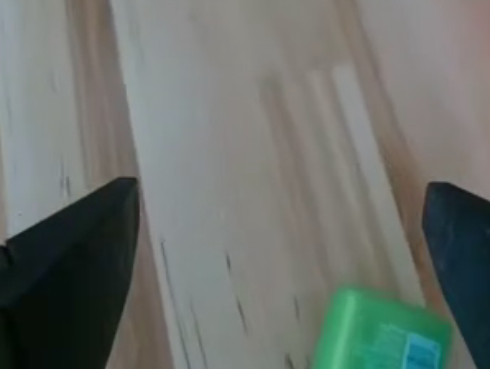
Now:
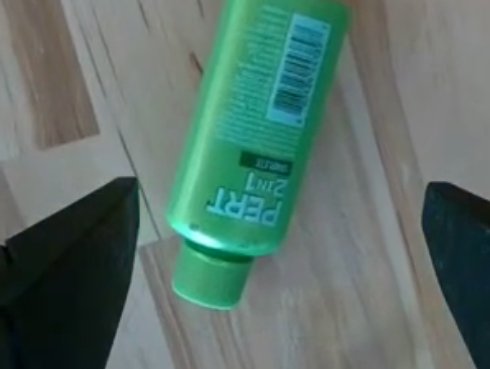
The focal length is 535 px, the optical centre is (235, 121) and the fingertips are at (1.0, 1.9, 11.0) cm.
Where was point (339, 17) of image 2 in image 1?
[445, 335]
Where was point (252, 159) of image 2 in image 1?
out of view
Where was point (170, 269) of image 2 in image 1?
out of view
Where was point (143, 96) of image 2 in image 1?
out of view
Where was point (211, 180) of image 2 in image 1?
out of view
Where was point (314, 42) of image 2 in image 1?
[428, 363]
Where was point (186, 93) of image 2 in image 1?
out of view
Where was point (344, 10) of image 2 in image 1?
[447, 327]
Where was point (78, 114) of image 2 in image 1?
out of view
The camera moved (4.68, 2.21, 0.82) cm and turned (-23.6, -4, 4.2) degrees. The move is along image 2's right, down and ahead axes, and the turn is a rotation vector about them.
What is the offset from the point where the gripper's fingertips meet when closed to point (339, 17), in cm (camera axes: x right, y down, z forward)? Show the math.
Same point in image 1: (445, 335)
Lens distortion: small
Without the rotation = (445, 335) rotated by (23.6, 4, -4.2) degrees = (481, 91)
Disparity in x = 481 − 339 = 142 px
Pixels from centre = 481 − 235 = 246 px
Depth = (focal length × move right − pixels from centre × move ahead) ÷ disparity = (535 × 4.68 − 246 × 0.82) ÷ 142 = (2503.8 − 201.72) ÷ 142 = 2302.08 ÷ 142 = 16.2 cm
Right of the camera = (x − centre x) × depth ÷ focal length = (339 − 235) × 16.2 ÷ 535 = 3.1 cm
Down from the camera = (y − centre y) × depth ÷ focal length = (17 − 121) × 16.2 ÷ 535 = -3.1 cm
Offset = (right, down, depth) − fingertips = (3.1, -3.1, 16.2) − (1.0, 1.9, 11.0) = (2.1, -5.0, 5.2) cm
Between the fingers? no
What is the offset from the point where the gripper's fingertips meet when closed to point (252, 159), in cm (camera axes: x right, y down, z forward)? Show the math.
Same point in image 1: out of view, so can't triangulate
Depth ≈ 15.6 cm
Right of the camera = (x − centre x) × depth ÷ focal length = (252 − 235) × 15.6 ÷ 535 = 0.5 cm
Down from the camera = (y − centre y) × depth ÷ focal length = (159 − 121) × 15.6 ÷ 535 = 1.1 cm
Offset = (right, down, depth) − fingertips = (0.5, 1.1, 15.6) − (1.0, 1.9, 11.0) = (-0.5, -0.8, 4.6) cm
Between the fingers? no
